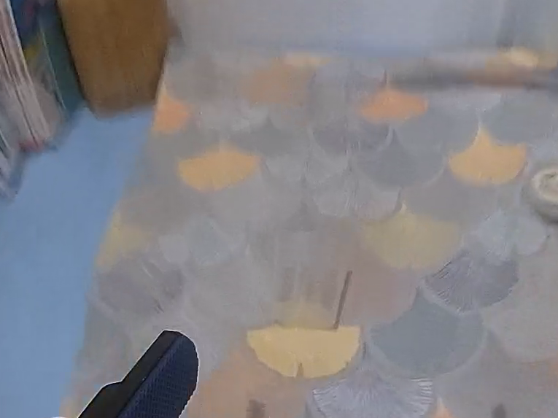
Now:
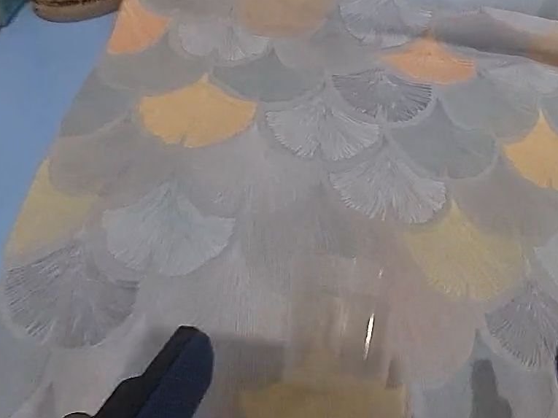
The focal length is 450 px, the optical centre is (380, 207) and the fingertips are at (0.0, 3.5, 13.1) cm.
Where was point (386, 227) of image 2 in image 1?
[351, 224]
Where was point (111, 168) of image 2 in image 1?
[162, 210]
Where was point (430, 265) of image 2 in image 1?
[383, 247]
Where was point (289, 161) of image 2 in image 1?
[282, 190]
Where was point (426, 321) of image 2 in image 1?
[378, 284]
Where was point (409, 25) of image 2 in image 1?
[370, 80]
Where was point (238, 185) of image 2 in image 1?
[248, 210]
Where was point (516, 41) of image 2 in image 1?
[460, 74]
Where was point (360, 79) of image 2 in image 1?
[334, 127]
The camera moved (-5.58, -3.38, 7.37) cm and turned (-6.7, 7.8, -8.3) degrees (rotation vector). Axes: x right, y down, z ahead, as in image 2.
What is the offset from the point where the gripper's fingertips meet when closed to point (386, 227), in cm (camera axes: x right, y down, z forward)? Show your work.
In image 1: (351, 224)
Lens distortion: small
With the camera's turn undone = (351, 224) rotated by (6.7, -7.8, 8.3) degrees = (290, 162)
Disparity in x = 290 − 386 = -96 px
Pixels from centre = 290 − 380 = -90 px
Depth = (focal length × move right − pixels from centre × move ahead) / disparity = (450 × (-5.58) − (-90) × 7.37) / (-96) = (-2511 − (-663.3)) / (-96) = -1847.7 / (-96) = 19.2 cm
Right of the camera = (x − centre x) × depth / focal length = (386 − 380) × 19.2 / 450 = 0.3 cm
Down from the camera = (y − centre y) × depth / focal length = (227 − 207) × 19.2 / 450 = 0.9 cm
Offset = (right, down, depth) − fingertips = (0.3, 0.9, 19.2) − (0.0, 3.5, 13.1) = (0.3, -2.6, 6.1) cm
Between the fingers? no
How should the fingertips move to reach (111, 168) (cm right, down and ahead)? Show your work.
In image 1: (162, 210)
Lens distortion: large, but it has little effect on this depth
With the camera's turn undone = (162, 210) rotated by (6.7, -7.8, 8.3) degrees = (84, 116)
Disparity in y = 116 − 168 = -52 px
Pixels from centre = 116 − 207 = -91 px
Depth = (focal length × move down − pixels from centre × move ahead) / disparity = (450 × (-3.38) − (-91) × 7.37) / (-52) = (-1521 − (-670.67)) / (-52) = -850.33 / (-52) = 16.4 cm
Right of the camera ≈ -11.3 cm
Down from the camera ≈ -1.6 cm
Offset = (right, down, depth) − fingertips = (-11.3, -1.6, 16.4) − (0.0, 3.5, 13.1) = (-11.3, -5.1, 3.3) cm
Between the fingers? no
